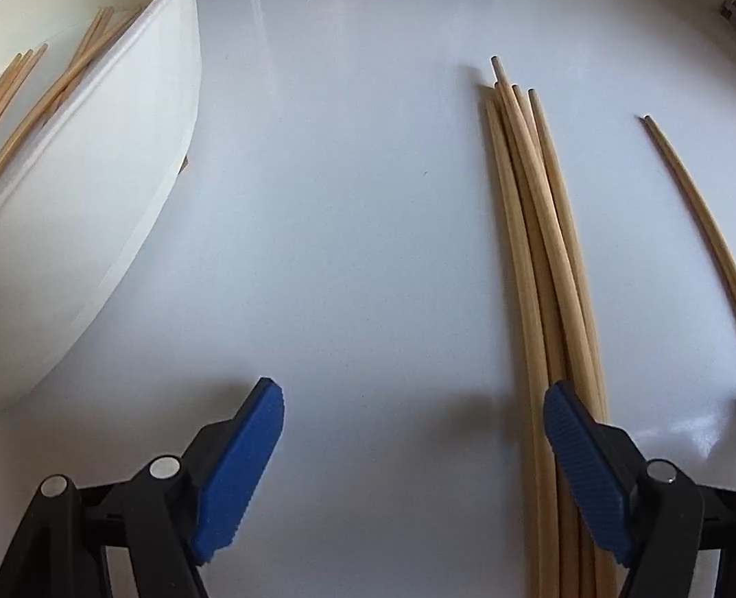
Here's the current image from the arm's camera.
- which nearer the point at (431, 381) vs the point at (505, 110): The point at (431, 381)
- depth at the point at (328, 286): 14.5 cm
- the point at (364, 389) depth value: 13.1 cm
- viewer distance to the point at (124, 276): 14.9 cm
- est. distance the point at (505, 110) to the point at (190, 380): 17.0 cm
- the point at (378, 10) distance from the point at (431, 381): 21.8 cm
- depth reading for the point at (378, 10): 21.3 cm
- the point at (190, 380) distance from lens: 13.3 cm
